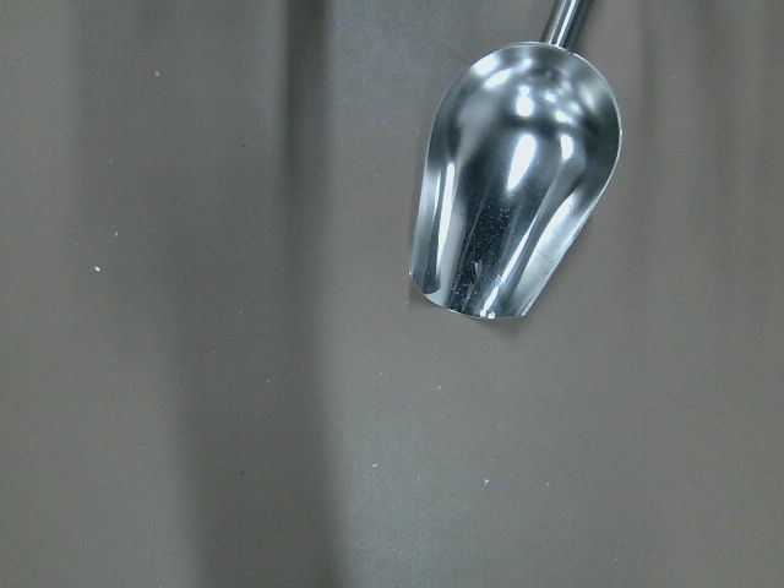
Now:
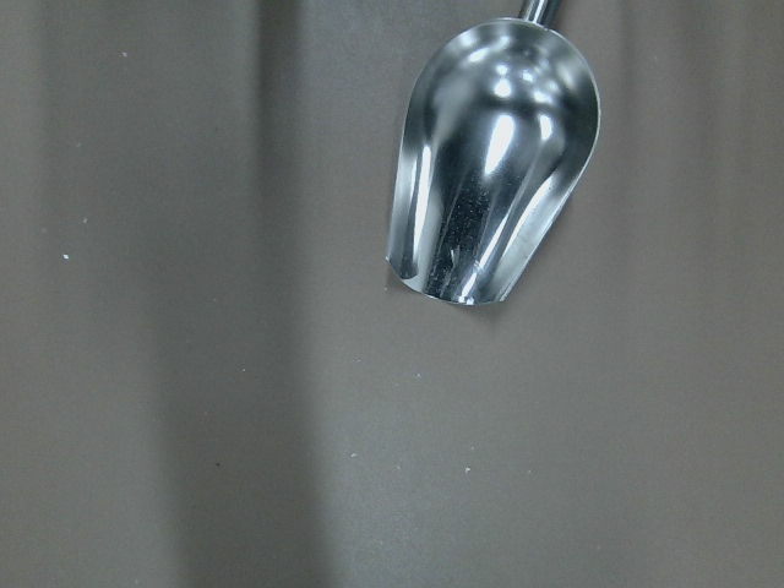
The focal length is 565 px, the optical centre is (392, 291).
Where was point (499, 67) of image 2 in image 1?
[521, 88]
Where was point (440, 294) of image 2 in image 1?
[461, 308]
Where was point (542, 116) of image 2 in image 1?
[563, 136]
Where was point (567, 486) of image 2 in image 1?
[585, 499]
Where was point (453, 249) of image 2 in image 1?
[475, 264]
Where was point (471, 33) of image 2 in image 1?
[495, 56]
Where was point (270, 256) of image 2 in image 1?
[295, 269]
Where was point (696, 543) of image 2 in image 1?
[713, 556]
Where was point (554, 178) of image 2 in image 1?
[575, 196]
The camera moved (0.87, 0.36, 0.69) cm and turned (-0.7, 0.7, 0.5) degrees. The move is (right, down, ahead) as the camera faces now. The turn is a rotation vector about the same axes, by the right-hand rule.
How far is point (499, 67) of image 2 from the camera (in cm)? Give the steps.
Match in image 1: (521, 88)
Lens distortion: small
Corrected for the turn = (521, 88) rotated by (0.7, -0.7, -0.5) degrees = (513, 80)
Parallax in x = 513 - 499 = 14 px
Pixels from centre = 513 - 392 = 121 px
Depth = (focal length * move right - pixels from centre * move ahead) / parallax = (565 * 0.87 - 121 * 0.69) / 14 = (491.55 - 83.49) / 14 = 408.06 / 14 = 29.1 cm
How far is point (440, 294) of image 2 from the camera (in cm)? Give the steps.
Match in image 1: (461, 308)
Lens distortion: small
Corrected for the turn = (461, 308) rotated by (0.7, -0.7, -0.5) degrees = (454, 301)
Parallax in x = 454 - 440 = 14 px
Pixels from centre = 454 - 392 = 62 px
Depth = (focal length * move right - pixels from centre * move ahead) / parallax = (565 * 0.87 - 62 * 0.69) / 14 = (491.55 - 42.78) / 14 = 448.77 / 14 = 32.1 cm
